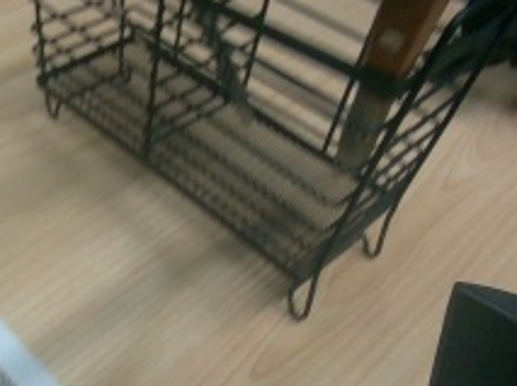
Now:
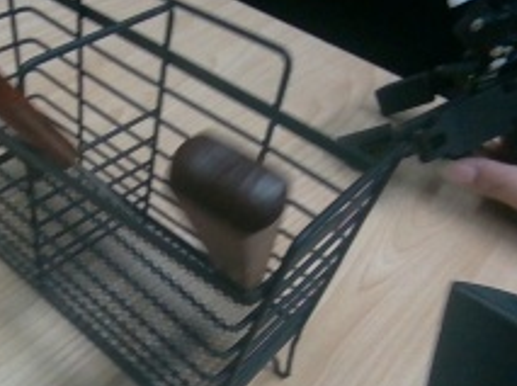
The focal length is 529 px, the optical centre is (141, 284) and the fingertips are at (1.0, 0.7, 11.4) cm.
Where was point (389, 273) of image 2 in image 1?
[473, 175]
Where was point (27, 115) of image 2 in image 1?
out of view
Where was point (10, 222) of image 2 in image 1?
[122, 106]
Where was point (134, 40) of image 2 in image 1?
out of view
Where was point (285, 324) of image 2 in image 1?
[381, 198]
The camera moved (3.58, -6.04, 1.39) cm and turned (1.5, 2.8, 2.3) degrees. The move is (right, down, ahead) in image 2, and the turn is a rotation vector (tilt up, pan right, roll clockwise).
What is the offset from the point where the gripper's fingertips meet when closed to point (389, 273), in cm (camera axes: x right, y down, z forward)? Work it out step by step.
Same point in image 1: (473, 175)
Lens distortion: small
With the camera's turn undone = (473, 175) rotated by (-1.5, -2.8, -2.3) degrees = (432, 180)
Parallax in y = 180 - 273 = -93 px
Pixels from centre = 180 - 284 = -104 px
Depth = (focal length * move down - pixels from centre * move ahead) / parallax = (529 * (-6.04) - (-104) * 1.39) / (-93) = (-3195.16 - (-144.56)) / (-93) = -3050.6 / (-93) = 32.8 cm
Right of the camera ~ 15.6 cm
Down from the camera ~ -0.7 cm
Offset = (right, down, depth) - fingertips = (15.6, -0.7, 32.8) - (1.0, 0.7, 11.4) = (14.6, -1.4, 21.4) cm
Would closing now pinch that exact spot? no
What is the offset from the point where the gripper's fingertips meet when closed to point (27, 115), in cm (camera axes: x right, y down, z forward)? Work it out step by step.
Same point in image 1: out of view, so can't triangulate
Depth ~ 16.1 cm
Right of the camera = (x - centre x) * depth / focal length = (27 - 141) * 16.1 / 529 = -3.5 cm
Down from the camera = (y - centre y) * depth / focal length = (115 - 284) * 16.1 / 529 = -5.1 cm
Offset = (right, down, depth) - fingertips = (-3.5, -5.1, 16.1) - (1.0, 0.7, 11.4) = (-4.5, -5.8, 4.7) cm
Would closing now pinch that exact spot? no
